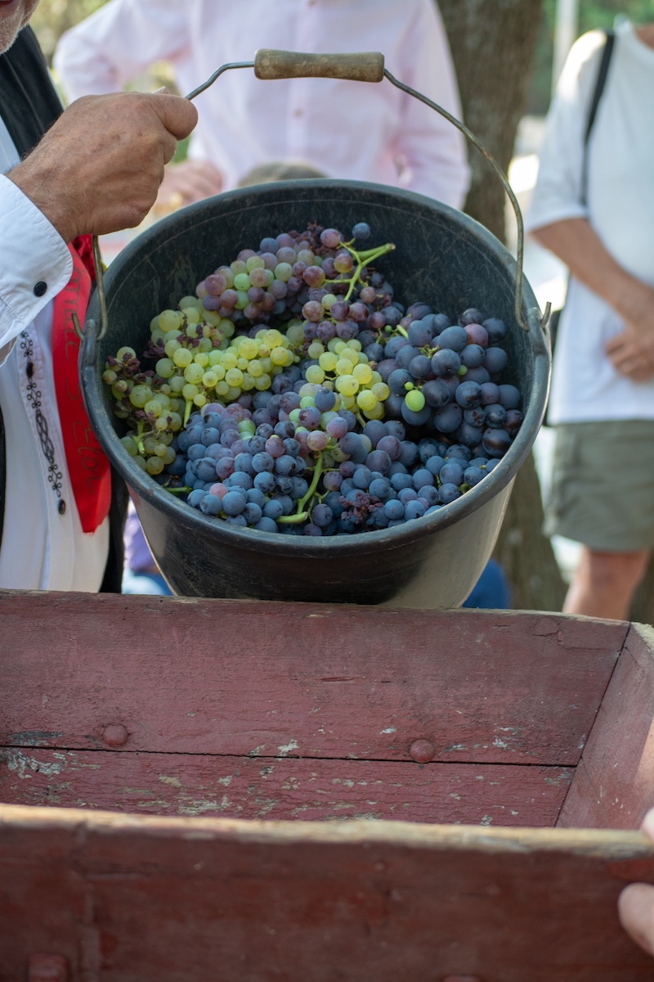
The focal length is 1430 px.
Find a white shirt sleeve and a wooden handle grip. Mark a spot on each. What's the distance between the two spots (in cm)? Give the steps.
White shirt sleeve: at (566, 138), depth ≈ 182.5 cm
Wooden handle grip: at (319, 65), depth ≈ 104.1 cm
Offset in the image plane ≈ 34.2 cm
Depth offset = 182.5 - 104.1 = 78.4 cm
Straight-line distance = sqrt(offset in the image plane^2 + depth offset^2) = sqrt(34.2^2 + 78.4^2) = 85.5 cm
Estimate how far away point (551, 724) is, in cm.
98.0
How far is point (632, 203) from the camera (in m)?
1.794
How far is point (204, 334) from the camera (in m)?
1.076
